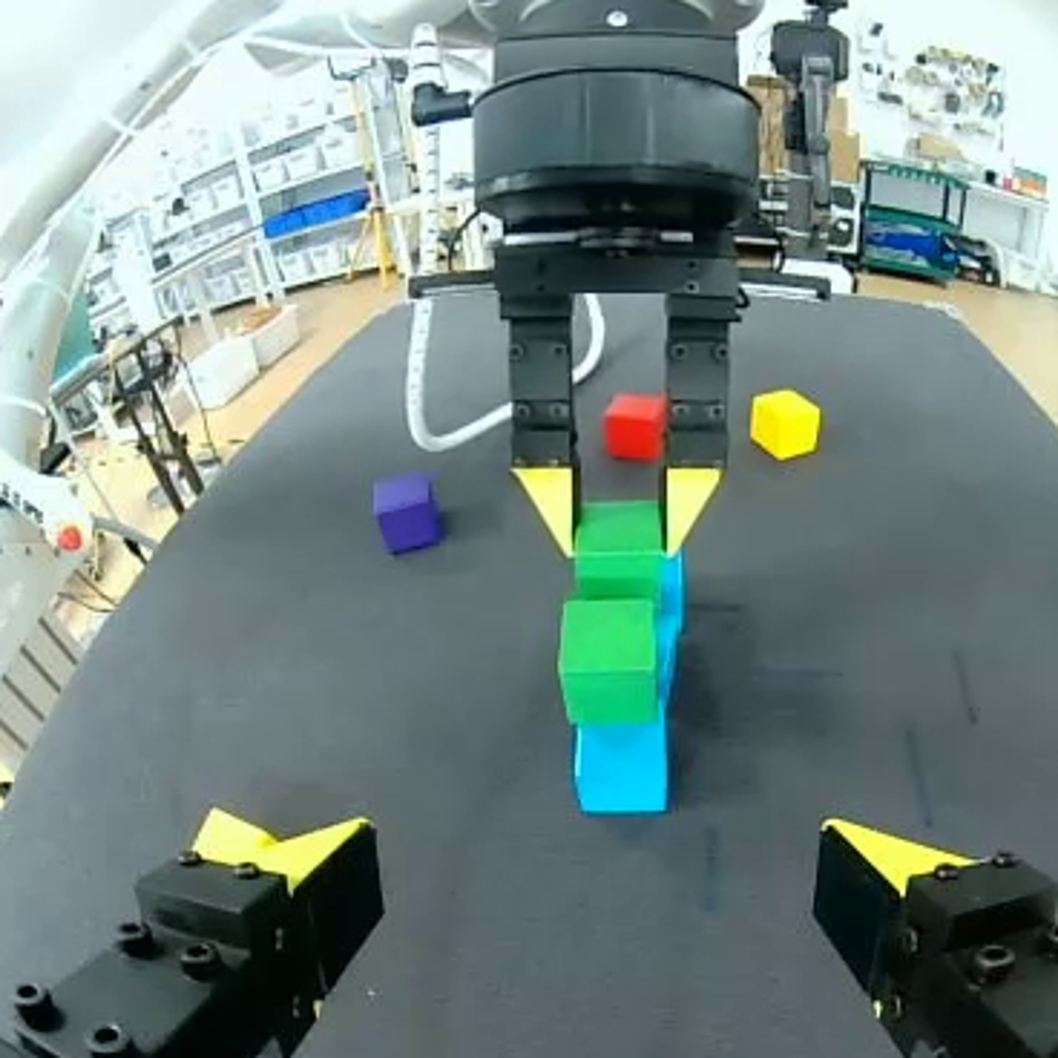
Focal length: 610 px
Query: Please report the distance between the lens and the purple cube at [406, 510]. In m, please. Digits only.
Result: 0.300
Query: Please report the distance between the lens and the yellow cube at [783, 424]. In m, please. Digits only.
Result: 0.342
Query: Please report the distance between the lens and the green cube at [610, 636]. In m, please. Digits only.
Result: 0.190
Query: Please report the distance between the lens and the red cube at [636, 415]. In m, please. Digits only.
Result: 0.344
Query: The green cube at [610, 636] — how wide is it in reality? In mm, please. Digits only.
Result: 30
